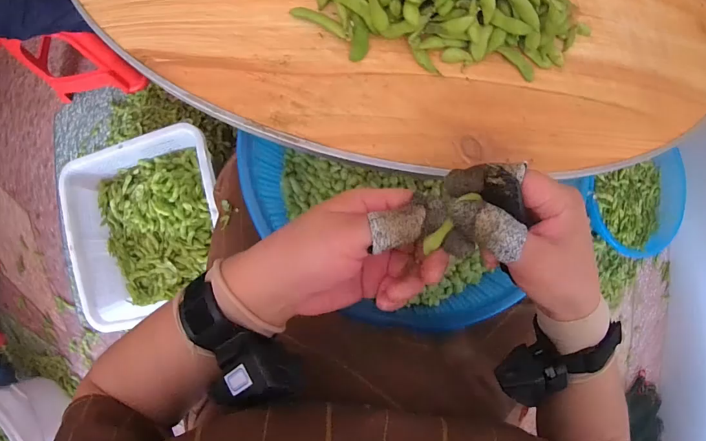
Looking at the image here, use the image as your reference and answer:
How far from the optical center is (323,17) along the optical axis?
28.0cm

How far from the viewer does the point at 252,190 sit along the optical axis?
42.2 cm

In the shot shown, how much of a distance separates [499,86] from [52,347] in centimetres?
143.6

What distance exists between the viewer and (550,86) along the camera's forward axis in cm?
29.3

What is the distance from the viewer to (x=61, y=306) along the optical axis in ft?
3.286

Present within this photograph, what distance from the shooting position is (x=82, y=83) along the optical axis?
0.920m

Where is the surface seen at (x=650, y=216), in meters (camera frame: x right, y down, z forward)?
(0.944, 0.031, 1.013)

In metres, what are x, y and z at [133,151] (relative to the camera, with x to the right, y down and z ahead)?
(-0.459, -0.128, 0.731)

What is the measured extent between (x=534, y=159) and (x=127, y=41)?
0.359 m

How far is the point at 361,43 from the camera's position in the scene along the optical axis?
11.18 inches

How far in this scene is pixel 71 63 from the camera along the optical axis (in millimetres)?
1004

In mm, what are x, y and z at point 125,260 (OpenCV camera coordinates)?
(-526, 114, 821)

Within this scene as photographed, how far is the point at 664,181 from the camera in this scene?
0.990 metres

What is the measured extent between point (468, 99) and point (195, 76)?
0.713 feet

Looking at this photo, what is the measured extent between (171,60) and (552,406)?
0.439 metres

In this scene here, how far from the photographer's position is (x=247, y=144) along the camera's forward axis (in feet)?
1.375
